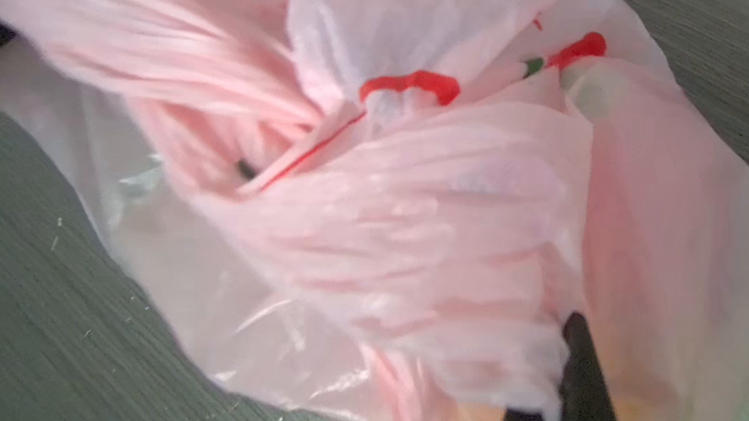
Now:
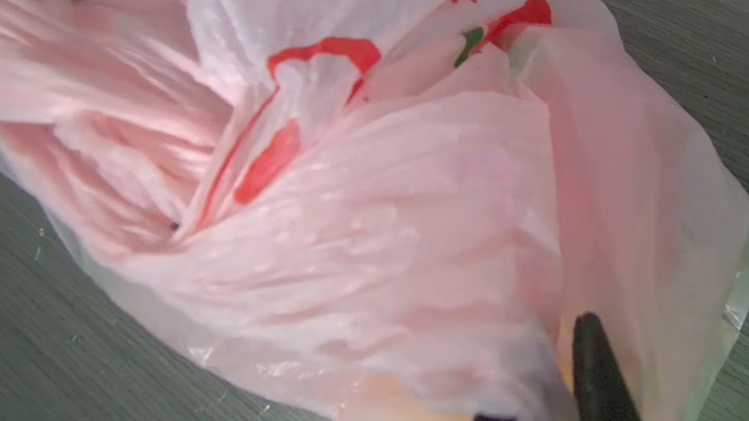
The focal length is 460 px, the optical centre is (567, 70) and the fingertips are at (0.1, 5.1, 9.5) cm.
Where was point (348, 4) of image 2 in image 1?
[440, 36]
